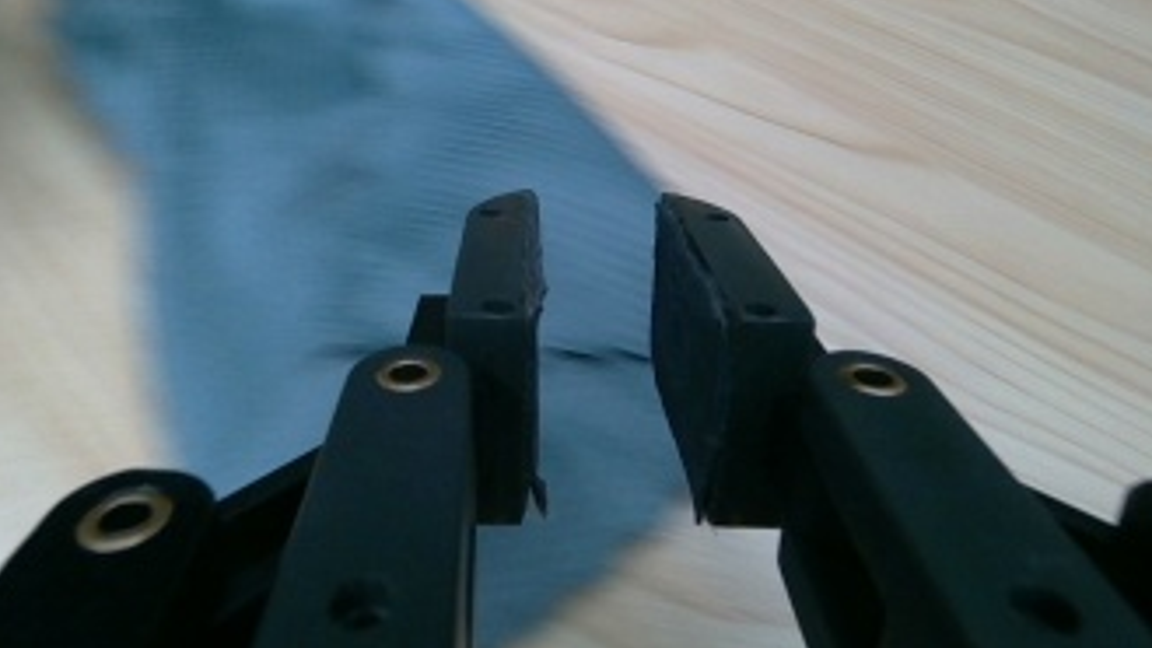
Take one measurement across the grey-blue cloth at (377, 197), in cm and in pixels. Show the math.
Physical size ≈ 12.4 cm
Edge pixels: (168, 424), (515, 49)
Size in the image = √((515 − 168)² + (424 − 49)²) = 511 px
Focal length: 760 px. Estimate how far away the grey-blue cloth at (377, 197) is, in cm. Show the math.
Depth = focal length × physical size ÷ size in the image = 760 × 12.4 ÷ 511 = 18.4 cm
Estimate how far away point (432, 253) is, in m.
0.169
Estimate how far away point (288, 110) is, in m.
0.197
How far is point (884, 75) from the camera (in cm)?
19.9
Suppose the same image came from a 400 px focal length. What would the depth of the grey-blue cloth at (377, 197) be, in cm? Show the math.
Depth = focal length × physical size ÷ size in the image = 400 × 12.4 ÷ 511 = 9.7 cm
